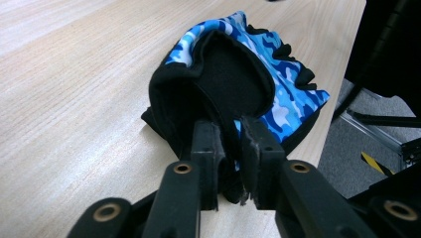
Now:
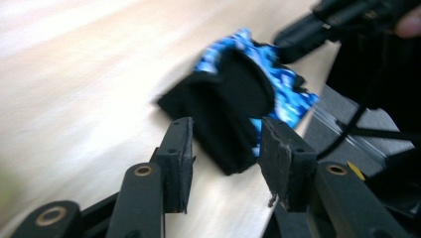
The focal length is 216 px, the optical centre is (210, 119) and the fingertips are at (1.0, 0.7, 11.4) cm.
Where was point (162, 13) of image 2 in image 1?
[152, 9]
